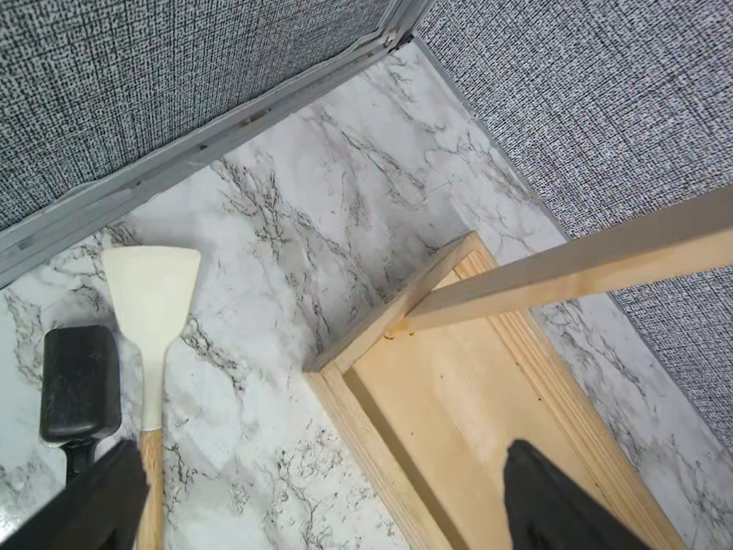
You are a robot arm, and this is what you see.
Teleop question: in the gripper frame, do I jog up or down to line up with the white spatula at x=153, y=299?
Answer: down
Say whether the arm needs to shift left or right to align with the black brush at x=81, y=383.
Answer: left
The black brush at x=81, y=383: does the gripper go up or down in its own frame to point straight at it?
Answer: down
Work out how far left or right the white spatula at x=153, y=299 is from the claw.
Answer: 12.9 cm left
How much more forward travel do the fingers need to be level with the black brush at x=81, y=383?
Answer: roughly 13.1 cm
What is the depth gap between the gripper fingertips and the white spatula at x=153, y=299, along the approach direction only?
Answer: roughly 18.3 cm
